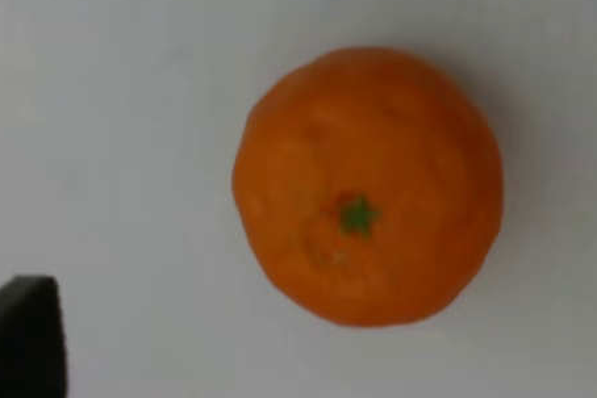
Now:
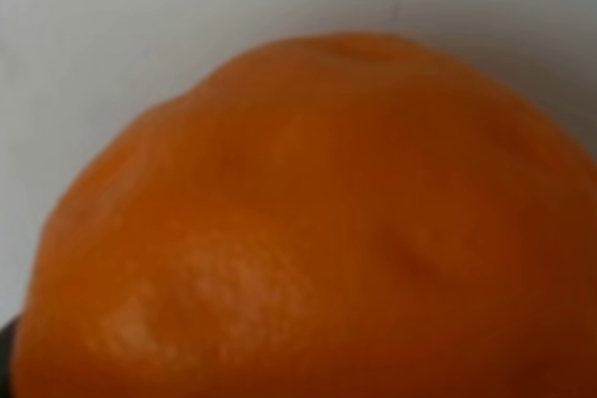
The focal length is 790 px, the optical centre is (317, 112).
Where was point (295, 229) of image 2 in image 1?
[351, 106]
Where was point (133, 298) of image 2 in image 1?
[293, 137]
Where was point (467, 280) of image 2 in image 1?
[414, 120]
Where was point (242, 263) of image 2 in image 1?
[333, 119]
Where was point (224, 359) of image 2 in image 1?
[328, 153]
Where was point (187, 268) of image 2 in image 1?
[312, 124]
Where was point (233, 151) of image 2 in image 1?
[327, 85]
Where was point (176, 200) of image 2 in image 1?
[307, 102]
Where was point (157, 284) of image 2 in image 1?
[301, 131]
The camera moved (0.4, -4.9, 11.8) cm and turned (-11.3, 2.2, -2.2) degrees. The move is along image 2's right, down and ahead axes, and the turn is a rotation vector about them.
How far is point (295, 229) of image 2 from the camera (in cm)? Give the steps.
In image 1: (351, 106)
Lens distortion: small
Corrected for the turn = (351, 106) rotated by (11.3, -2.2, 2.2) degrees = (324, -51)
Parallax in y = -51 - 229 = -280 px
Pixels from centre = -51 - 112 = -163 px
Depth = (focal length * move down - pixels from centre * move ahead) / parallax = (790 * (-4.9) - (-163) * 11.8) / (-280) = (-3871 - (-1923.4)) / (-280) = -1947.6 / (-280) = 7.0 cm
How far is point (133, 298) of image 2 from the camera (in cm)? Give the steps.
In image 1: (293, 137)
Lens distortion: small
Corrected for the turn = (293, 137) rotated by (11.3, -2.2, 2.2) degrees = (264, -22)
Parallax in y = -22 - 298 = -320 px
Pixels from centre = -22 - 112 = -134 px
Depth = (focal length * move down - pixels from centre * move ahead) / parallax = (790 * (-4.9) - (-134) * 11.8) / (-320) = (-3871 - (-1581.2)) / (-320) = -2289.8 / (-320) = 7.2 cm
